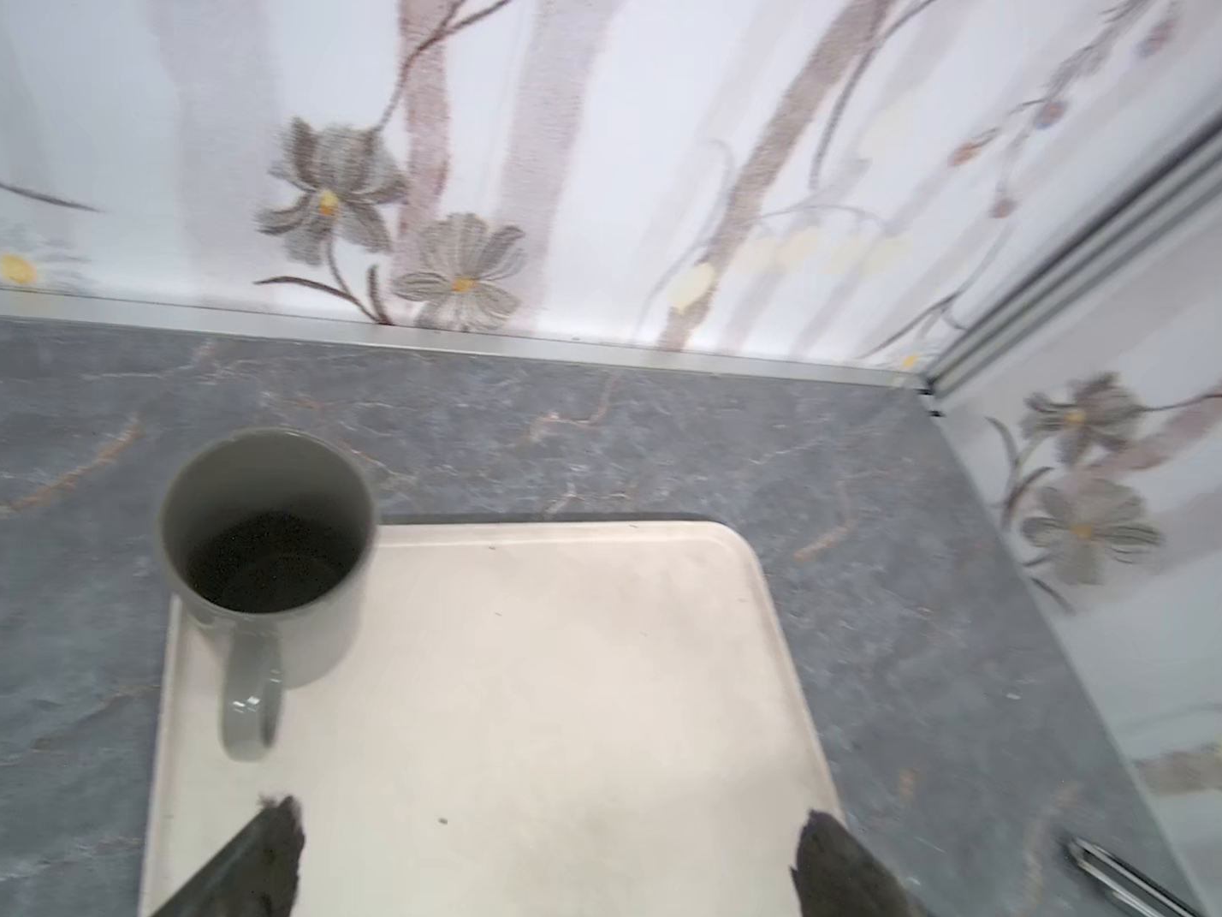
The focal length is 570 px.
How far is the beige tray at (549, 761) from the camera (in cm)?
33.0
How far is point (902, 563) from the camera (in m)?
0.513
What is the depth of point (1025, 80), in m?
0.415
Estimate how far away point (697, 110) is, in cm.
38.2
